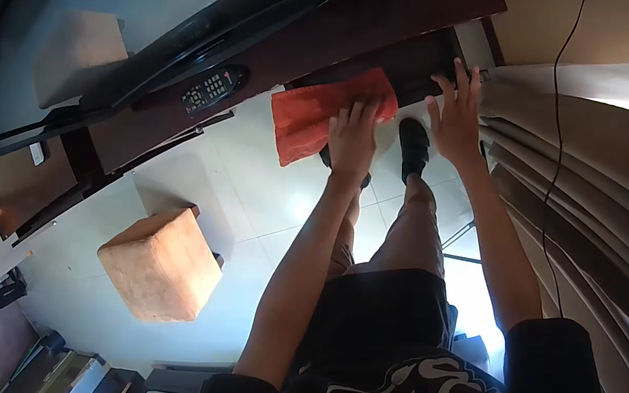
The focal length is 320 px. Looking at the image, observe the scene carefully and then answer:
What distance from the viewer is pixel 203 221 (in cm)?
156.9

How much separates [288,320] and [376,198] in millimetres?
1004

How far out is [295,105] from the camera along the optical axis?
0.579 metres

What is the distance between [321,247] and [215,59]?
371 mm

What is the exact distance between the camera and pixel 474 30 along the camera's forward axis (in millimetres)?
964

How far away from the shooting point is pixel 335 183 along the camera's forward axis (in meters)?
0.517

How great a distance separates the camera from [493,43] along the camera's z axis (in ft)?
3.183

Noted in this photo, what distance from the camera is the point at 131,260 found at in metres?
1.145

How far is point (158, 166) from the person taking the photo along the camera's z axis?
5.056 feet

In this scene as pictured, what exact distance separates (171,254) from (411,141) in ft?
3.518

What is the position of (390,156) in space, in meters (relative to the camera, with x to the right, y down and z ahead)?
(0.304, -0.158, 1.239)

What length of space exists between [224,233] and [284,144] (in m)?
1.090

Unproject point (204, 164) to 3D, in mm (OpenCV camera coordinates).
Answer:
(-526, -147, 1450)

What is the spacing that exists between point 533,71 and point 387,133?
24.00 inches

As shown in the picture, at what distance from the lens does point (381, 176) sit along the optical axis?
4.144ft

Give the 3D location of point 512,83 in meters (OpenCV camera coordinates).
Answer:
(0.636, -0.360, 0.839)

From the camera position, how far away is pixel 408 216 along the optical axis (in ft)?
2.427
